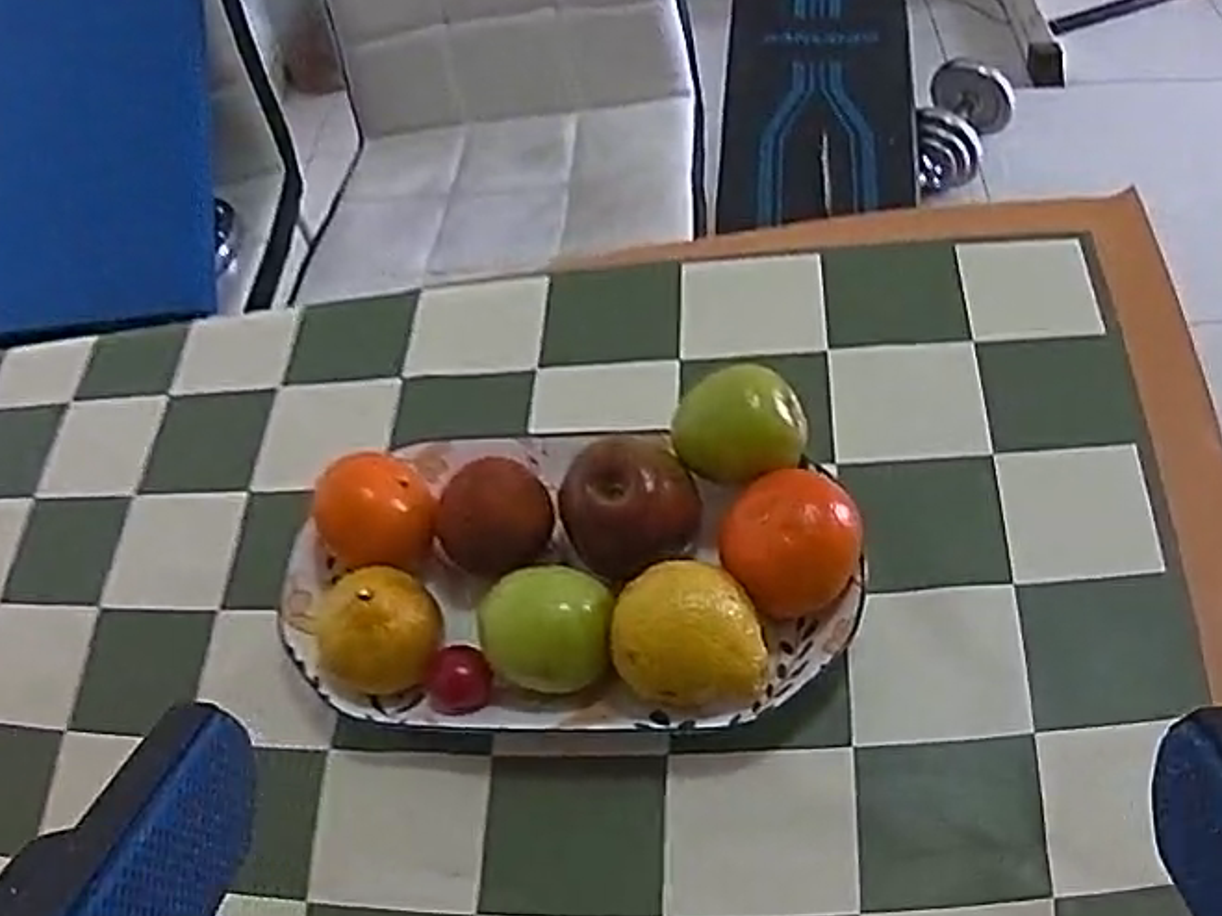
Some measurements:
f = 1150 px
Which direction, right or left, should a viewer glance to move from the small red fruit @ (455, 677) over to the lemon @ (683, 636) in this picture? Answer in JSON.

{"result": "right"}

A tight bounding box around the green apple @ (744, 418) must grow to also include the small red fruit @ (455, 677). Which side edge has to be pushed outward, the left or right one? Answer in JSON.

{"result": "left"}

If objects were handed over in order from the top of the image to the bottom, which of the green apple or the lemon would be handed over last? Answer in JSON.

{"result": "the lemon"}

